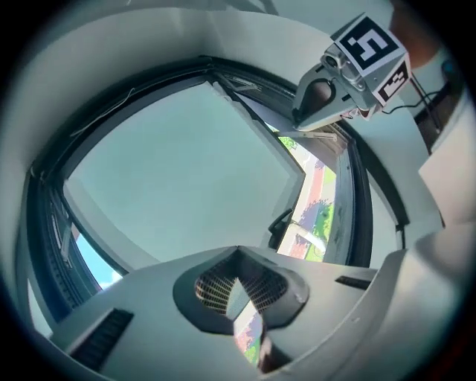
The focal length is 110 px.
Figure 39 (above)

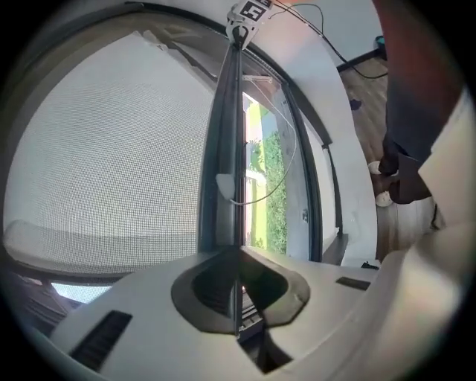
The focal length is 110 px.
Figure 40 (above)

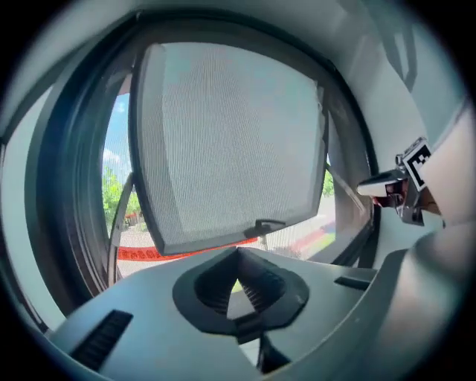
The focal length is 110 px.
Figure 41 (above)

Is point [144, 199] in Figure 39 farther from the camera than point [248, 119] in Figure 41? no
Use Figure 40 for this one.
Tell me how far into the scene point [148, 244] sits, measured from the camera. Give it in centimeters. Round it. 22 cm
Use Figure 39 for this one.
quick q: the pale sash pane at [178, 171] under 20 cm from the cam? no
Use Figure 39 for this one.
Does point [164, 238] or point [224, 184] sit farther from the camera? point [224, 184]
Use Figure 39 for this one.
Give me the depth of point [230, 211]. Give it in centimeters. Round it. 39 cm
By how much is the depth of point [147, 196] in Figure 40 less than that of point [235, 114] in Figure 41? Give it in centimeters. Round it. 10 cm
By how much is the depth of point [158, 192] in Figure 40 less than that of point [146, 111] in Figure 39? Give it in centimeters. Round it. 5 cm
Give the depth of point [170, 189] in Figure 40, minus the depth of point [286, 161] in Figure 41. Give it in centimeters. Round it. -16 cm
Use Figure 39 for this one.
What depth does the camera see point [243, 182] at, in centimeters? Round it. 44 cm
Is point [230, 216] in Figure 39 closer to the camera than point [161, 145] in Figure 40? no
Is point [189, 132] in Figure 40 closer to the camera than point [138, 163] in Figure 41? no
